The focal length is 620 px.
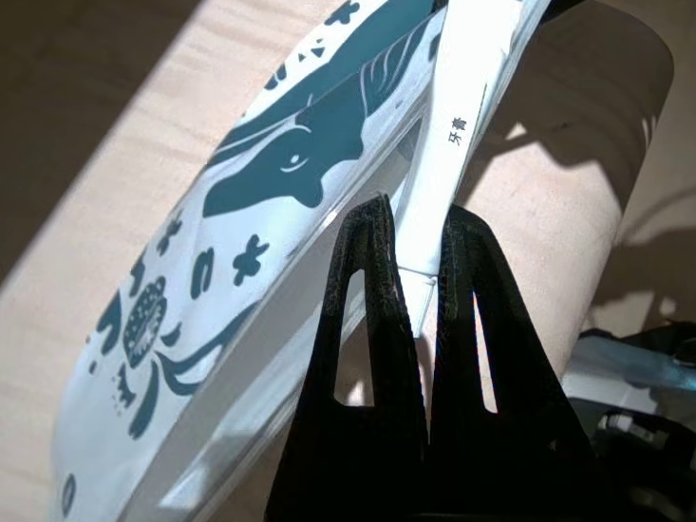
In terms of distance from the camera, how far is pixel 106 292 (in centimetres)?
23.9

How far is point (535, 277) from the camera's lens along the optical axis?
0.798 ft

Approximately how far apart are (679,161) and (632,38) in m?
0.929

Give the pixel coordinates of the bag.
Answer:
[284,177]

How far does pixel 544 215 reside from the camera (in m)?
0.250

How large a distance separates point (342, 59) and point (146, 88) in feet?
0.381

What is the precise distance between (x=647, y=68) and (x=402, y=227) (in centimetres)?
22.0

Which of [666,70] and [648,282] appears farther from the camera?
[648,282]

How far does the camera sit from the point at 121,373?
194 mm

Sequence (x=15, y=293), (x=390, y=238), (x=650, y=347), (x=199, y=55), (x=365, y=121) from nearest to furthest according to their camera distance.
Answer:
(x=390, y=238), (x=365, y=121), (x=15, y=293), (x=199, y=55), (x=650, y=347)

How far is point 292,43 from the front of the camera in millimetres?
274

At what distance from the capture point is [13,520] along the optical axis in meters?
0.216

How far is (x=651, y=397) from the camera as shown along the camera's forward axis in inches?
28.64

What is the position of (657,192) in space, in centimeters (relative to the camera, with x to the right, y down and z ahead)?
(54.2, -12.1, 106.7)

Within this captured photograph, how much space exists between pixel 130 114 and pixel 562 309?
196mm

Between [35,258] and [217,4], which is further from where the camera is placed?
[217,4]

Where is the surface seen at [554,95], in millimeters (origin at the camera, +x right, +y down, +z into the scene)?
(91, -72, 266)

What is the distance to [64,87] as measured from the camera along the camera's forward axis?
0.267m
